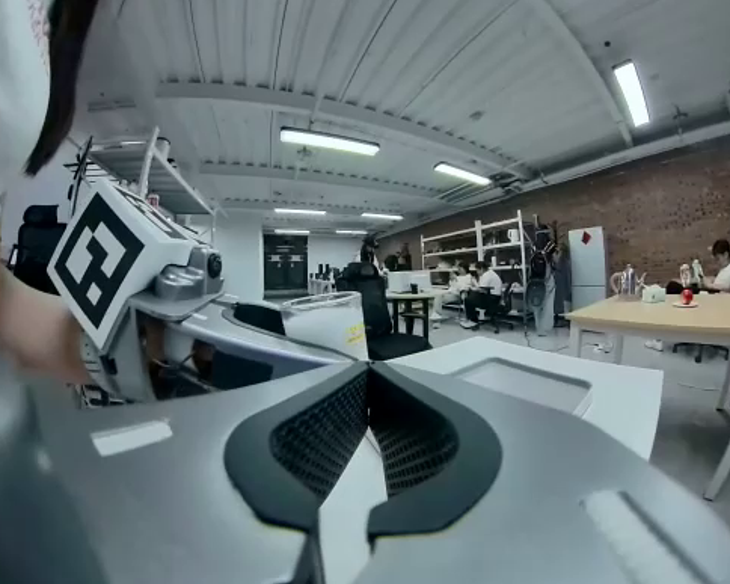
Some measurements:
Q1. How far is it from the cup located at (x=323, y=323) over to point (x=341, y=165) (m)? Number only.
A1. 3.74

Q2. How far does the cup located at (x=323, y=323) lie from the point of view of this shot (m)? Number only.
A2. 0.14

Q3. what depth is point (x=236, y=174) at
Report lengths in m. Number only.
A3. 3.06

Q4. Looking at this photo, what's the depth of point (x=469, y=218) (m)? Number only.
A4. 4.32

Q5. Is the gap between the camera and point (x=376, y=181) smaller than 3 meters?
A5. Nope

Q6. Is point (x=297, y=215) or point (x=341, y=165) the nearer one?
A6. point (x=341, y=165)

